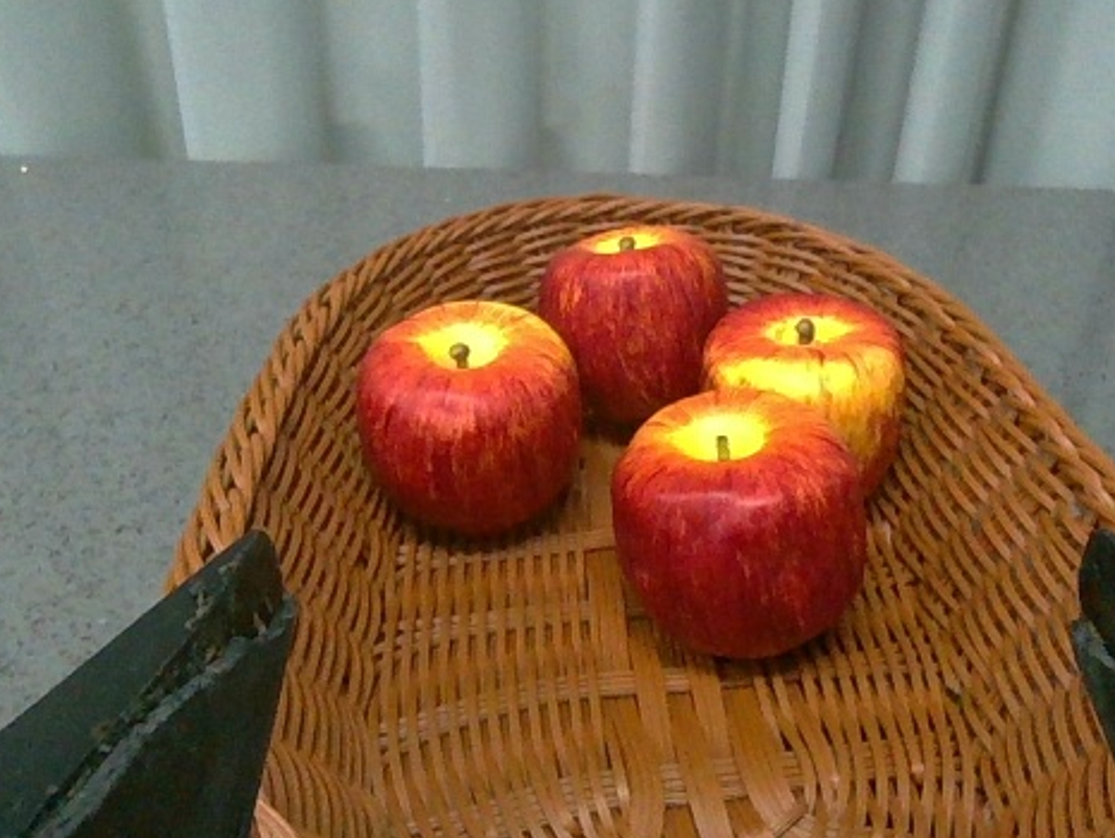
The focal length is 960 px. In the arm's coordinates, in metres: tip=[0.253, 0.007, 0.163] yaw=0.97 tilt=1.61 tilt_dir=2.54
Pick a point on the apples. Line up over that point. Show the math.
Apples: pixel (733, 515)
Going straight down, the gripper lands: below the picture
Error right in the picture ≈ 0.033 m
Error up in the picture ≈ 0.113 m
Picture right, in the arm's axes = (cos(yaw), sin(yaw)) = (cos(0.97), sin(0.97)) = (0.565, 0.825)
Picture up, in the arm's axes = (-sin(yaw), cos(yaw)) = (-0.825, 0.565)
Move = error right × picture right + error up × picture up = 0.033 × (0.565, 0.825) + 0.113 × (-0.825, 0.565) = (-0.075, 0.091) m
Goal = tip + move = (0.253, 0.007) + (-0.075, 0.091) = (0.178, 0.098) m
Distance to move = √((-0.075)² + 0.091²) = 0.118 m
Already lined up (within 0.02 m)? 0.118 ≥ 0.02, so no
